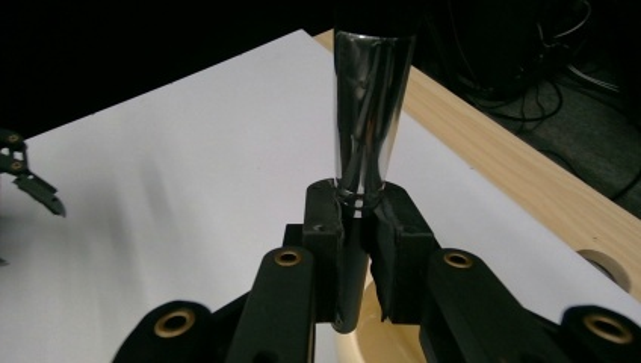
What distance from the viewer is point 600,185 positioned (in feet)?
3.627

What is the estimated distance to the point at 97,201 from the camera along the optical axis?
403mm

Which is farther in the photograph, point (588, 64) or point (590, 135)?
point (588, 64)

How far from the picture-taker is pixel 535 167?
38.7 centimetres

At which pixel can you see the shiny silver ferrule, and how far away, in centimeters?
[366, 114], 7.3 centimeters

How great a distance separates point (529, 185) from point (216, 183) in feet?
1.201

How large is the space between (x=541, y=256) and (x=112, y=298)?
0.415m

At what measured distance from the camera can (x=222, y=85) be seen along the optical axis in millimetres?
516

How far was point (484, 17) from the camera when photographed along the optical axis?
1210 mm

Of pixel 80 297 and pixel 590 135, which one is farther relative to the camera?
pixel 590 135

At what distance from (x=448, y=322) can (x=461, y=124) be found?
1.419 ft

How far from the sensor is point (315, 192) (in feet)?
0.309

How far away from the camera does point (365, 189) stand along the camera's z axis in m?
0.087

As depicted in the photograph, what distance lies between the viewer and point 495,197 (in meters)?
0.345

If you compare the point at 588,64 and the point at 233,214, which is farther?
the point at 588,64

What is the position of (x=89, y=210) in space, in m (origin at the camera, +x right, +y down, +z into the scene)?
(-0.279, 0.036, 0.395)

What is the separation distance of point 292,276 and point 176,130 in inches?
18.00

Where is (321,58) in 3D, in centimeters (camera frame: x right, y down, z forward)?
(0.2, -20.0, 53.2)
